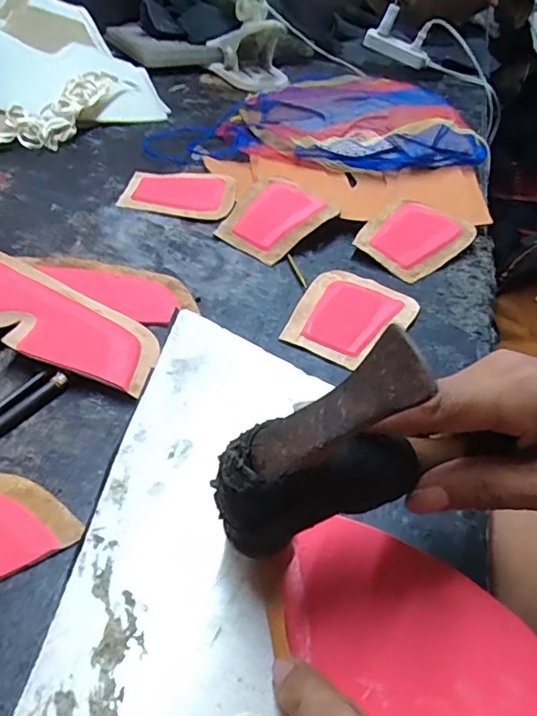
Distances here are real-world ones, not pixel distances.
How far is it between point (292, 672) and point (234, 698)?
27 mm

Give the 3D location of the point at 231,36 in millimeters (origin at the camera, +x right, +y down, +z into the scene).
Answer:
(-52, -447, 738)

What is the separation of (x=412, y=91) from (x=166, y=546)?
0.617 meters

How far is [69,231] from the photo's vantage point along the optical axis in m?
0.451

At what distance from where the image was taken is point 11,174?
0.507 m

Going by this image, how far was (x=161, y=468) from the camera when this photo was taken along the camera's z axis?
26.5cm

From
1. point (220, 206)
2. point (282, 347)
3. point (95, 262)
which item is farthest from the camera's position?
point (220, 206)

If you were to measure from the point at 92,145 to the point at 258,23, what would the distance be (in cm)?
30.6

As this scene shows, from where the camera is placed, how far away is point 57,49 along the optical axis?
24.22 inches

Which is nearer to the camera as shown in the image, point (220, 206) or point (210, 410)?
point (210, 410)

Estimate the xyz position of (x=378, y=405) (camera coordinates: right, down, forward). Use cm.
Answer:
(3.4, 1.5, 16.3)

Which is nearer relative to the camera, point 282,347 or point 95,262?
point 282,347

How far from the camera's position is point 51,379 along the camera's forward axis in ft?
1.050

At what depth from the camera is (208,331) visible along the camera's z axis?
340 mm

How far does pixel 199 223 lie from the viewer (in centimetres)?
47.5

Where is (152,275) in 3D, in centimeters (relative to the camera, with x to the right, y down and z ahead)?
(-9.0, -6.4, 41.3)

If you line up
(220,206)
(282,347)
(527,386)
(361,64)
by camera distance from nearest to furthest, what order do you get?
(527,386) → (282,347) → (220,206) → (361,64)

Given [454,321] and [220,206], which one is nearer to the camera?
[454,321]

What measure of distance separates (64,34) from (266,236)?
0.407 m

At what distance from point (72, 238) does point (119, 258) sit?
0.051 metres

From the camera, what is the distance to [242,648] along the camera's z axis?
0.209 metres

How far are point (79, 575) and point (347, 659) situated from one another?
0.373ft

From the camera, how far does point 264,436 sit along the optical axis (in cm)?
18.2
